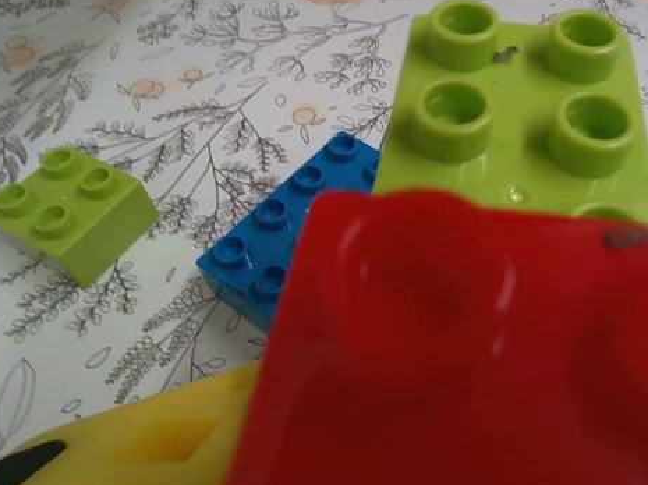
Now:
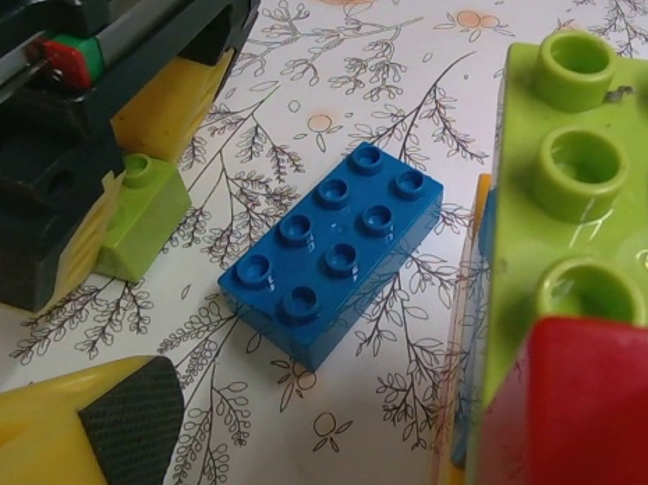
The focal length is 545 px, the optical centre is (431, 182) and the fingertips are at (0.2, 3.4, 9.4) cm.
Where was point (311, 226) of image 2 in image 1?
[285, 210]
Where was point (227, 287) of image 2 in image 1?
[205, 268]
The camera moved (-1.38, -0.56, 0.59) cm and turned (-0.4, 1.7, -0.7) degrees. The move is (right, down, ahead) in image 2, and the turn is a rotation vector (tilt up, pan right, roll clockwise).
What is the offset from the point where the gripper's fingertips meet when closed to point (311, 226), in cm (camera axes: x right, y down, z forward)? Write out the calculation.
Match in image 1: (285, 210)
Lens distortion: small
With the camera's turn undone = (285, 210) rotated by (0.4, -1.7, 0.7) degrees = (267, 205)
Shift in x = 267 - 311 = -44 px
Pixels from centre = 267 - 431 = -164 px
Depth = (focal length * move right - pixels from centre * move ahead) / shift = (545 * (-1.38) - (-164) * 0.59) / (-44) = (-752.1 - (-96.76)) / (-44) = -655.34 / (-44) = 14.9 cm
Right of the camera = (x - centre x) * depth / focal length = (311 - 431) * 14.9 / 545 = -3.3 cm
Down from the camera = (y - centre y) * depth / focal length = (226 - 182) * 14.9 / 545 = 1.2 cm
From the fingertips = (right, down, depth) - fingertips = (-3.3, 1.2, 14.9) - (0.2, 3.4, 9.4) = (-3.5, -2.2, 5.5) cm
Between the fingers? no
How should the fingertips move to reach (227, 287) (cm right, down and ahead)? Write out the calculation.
Match in image 1: (205, 268)
Lens distortion: small
With the camera's turn undone = (205, 268) rotated by (0.4, -1.7, 0.7) degrees = (185, 262)
Shift in x = 185 - 227 = -42 px
Pixels from centre = 185 - 431 = -246 px
Depth = (focal length * move right - pixels from centre * move ahead) / shift = (545 * (-1.38) - (-246) * 0.59) / (-42) = (-752.1 - (-145.14)) / (-42) = -606.96 / (-42) = 14.5 cm
Right of the camera = (x - centre x) * depth / focal length = (227 - 431) * 14.5 / 545 = -5.4 cm
Down from the camera = (y - centre y) * depth / focal length = (287 - 182) * 14.5 / 545 = 2.8 cm
From the fingertips = (right, down, depth) - fingertips = (-5.4, 2.8, 14.5) - (0.2, 3.4, 9.4) = (-5.6, -0.6, 5.1) cm
Between the fingers? no
